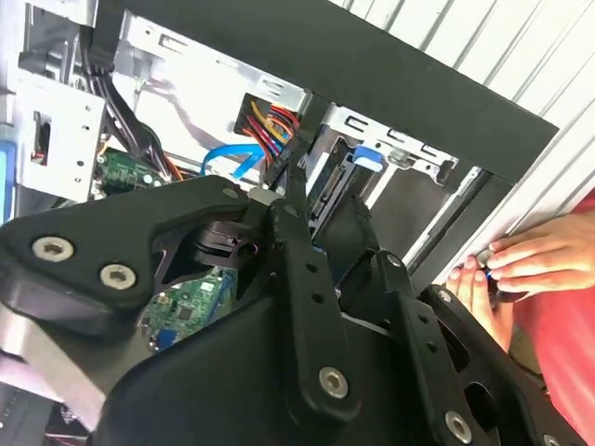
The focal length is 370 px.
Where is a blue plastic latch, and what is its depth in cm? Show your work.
Position in the image: (368, 158)
Opposite edges: (354, 153), (382, 164)
Apparent span = √((382 − 354)² + (164 − 153)²) = 30 px
Real span ≈ 1.7 cm
Distance from the camera = focal length × real span ÷ apparent span = 370 × 1.7 ÷ 30 = 21.0 cm
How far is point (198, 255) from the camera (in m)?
0.107
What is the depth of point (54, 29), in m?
0.171
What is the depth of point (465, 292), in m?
0.482
